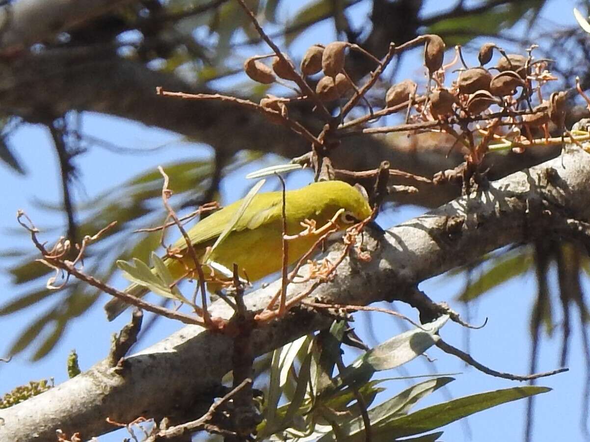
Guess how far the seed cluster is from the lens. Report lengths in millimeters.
427
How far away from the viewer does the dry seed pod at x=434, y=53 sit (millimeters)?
431
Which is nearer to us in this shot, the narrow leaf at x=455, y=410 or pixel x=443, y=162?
narrow leaf at x=455, y=410
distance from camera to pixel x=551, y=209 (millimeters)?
464
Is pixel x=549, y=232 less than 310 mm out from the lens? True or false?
False.
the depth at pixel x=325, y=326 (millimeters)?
426
